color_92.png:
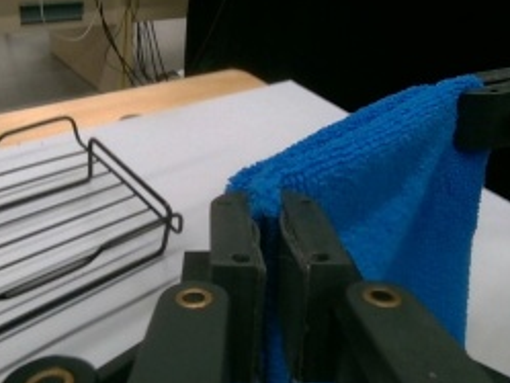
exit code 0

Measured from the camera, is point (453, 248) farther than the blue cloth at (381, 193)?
yes
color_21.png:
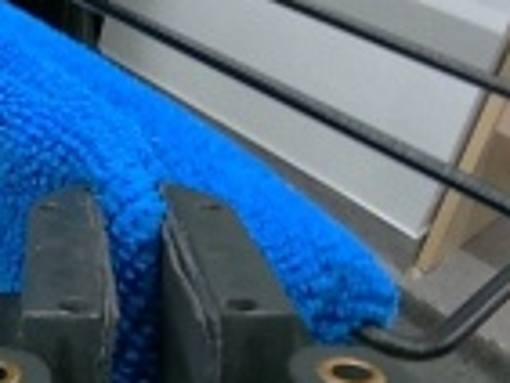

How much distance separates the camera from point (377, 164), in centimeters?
~159.1 centimeters
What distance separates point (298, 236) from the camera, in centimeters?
~10.3 centimeters
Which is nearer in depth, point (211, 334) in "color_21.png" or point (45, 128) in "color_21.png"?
point (211, 334) in "color_21.png"
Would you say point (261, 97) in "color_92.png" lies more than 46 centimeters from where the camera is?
yes
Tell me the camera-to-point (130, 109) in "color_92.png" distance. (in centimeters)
~54.1 centimeters
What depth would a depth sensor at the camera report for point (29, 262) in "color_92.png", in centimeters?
~29.6 centimeters
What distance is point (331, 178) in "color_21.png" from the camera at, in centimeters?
~167.5 centimeters
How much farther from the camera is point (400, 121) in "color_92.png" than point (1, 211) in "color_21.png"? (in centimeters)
5.6 centimeters
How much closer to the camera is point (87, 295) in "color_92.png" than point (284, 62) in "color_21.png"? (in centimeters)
135.5 centimeters
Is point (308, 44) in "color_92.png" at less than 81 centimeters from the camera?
no
